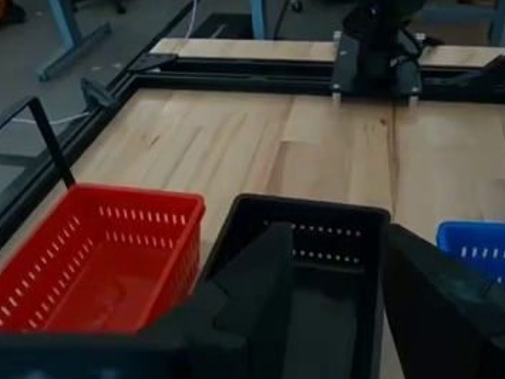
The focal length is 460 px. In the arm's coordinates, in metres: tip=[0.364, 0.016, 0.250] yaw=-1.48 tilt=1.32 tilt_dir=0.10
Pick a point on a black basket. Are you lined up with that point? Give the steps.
Black basket: pixel (312, 250)
Where the gripper would land if lowered vertically: below the image
Offset right in the image ≈ -0.007 m
Offset up in the image ≈ 0.183 m
Image right, in the arm's axes = (cos(yaw), sin(yaw)) = (cos(-1.48), sin(-1.48)) = (0.091, -0.996)
Image up, in the arm's axes = (-sin(yaw), cos(yaw)) = (0.996, 0.091)
Move = offset right · image right + offset up · image up = -0.007 · (0.091, -0.996) + 0.183 · (0.996, 0.091) = (0.182, 0.024) m
Target = tip + move = (0.364, 0.016) + (0.182, 0.024) = (0.546, 0.040) m
Length of the move = √(0.182² + 0.024²) = 0.184 m
Lined up (within 0.02 m)? 0.184 ≥ 0.02, so no
